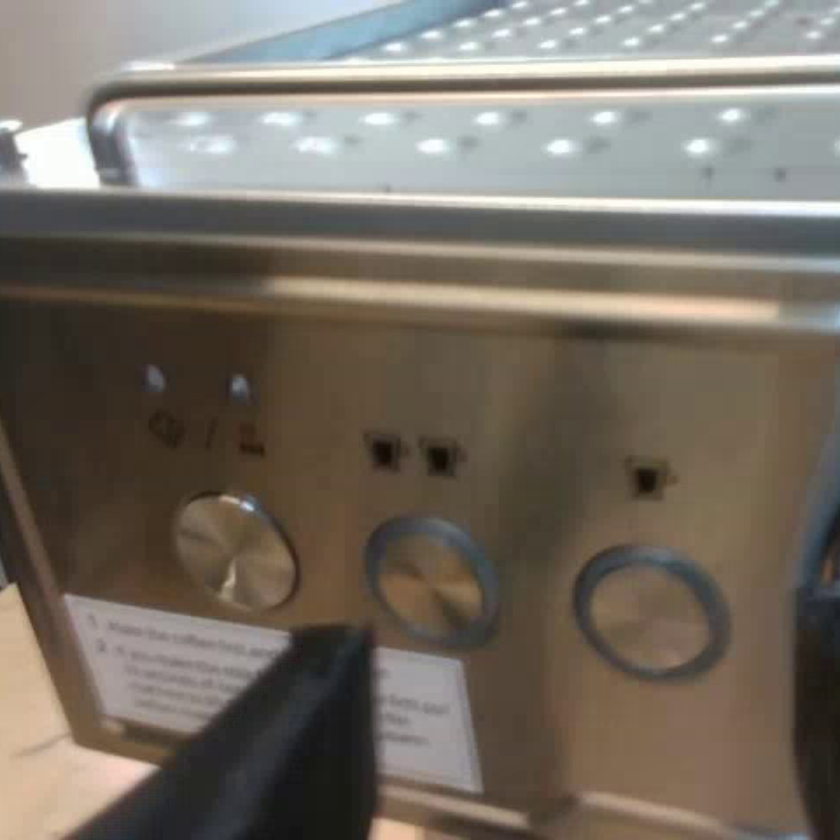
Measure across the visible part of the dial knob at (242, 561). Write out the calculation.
Physical size ≈ 1.9 cm
Opposite edges: (191, 501), (280, 605)
Apparent size = √((280 − 191)² + (605 − 501)²) = 137 px
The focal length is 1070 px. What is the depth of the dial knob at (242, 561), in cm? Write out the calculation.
Depth = focal length × physical size ÷ apparent size = 1070 × 1.9 ÷ 137 = 14.8 cm
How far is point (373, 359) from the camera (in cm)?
12.6
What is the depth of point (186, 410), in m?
0.14
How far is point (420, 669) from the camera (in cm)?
14.8
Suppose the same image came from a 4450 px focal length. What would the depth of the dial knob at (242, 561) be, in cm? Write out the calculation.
Depth = focal length × physical size ÷ apparent size = 4450 × 1.9 ÷ 137 = 61.7 cm
